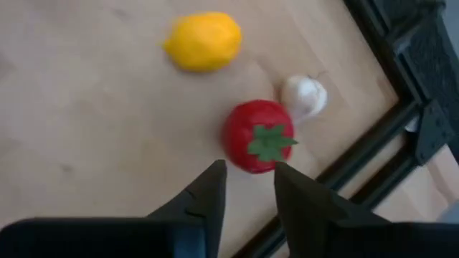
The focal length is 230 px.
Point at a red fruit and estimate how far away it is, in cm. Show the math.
Location: (257, 135)
Endpoints: (224, 147), (292, 124)
Apparent span = √((292 - 224)² + (147 - 124)²) = 72 px
True span ≈ 6.2 cm
Distance = focal length × true span / apparent span = 230 × 6.2 / 72 = 19.8 cm
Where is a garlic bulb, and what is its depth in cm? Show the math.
Location: (303, 92)
Endpoints: (291, 77), (315, 114)
Apparent span = √((315 - 291)² + (114 - 77)²) = 44 px
True span ≈ 4.3 cm
Distance = focal length × true span / apparent span = 230 × 4.3 / 44 = 22.5 cm
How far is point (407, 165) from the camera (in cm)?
27.5
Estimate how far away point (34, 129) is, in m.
0.20
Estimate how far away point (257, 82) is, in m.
0.24
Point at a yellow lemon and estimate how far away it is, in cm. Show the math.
Location: (203, 43)
Endpoints: (166, 41), (240, 41)
Apparent span = 240 - 166 = 74 px
True span ≈ 6.2 cm
Distance = focal length × true span / apparent span = 230 × 6.2 / 74 = 19.3 cm
